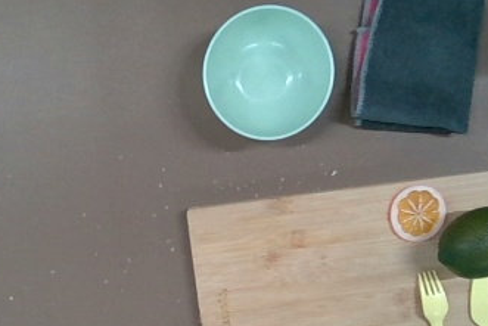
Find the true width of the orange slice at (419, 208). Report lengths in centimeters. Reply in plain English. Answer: The orange slice at (419, 208) is approximately 5.7 cm in width.
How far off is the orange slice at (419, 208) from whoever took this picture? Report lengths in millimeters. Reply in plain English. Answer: Relative to the camera, the orange slice at (419, 208) sits at a depth of 575 mm.
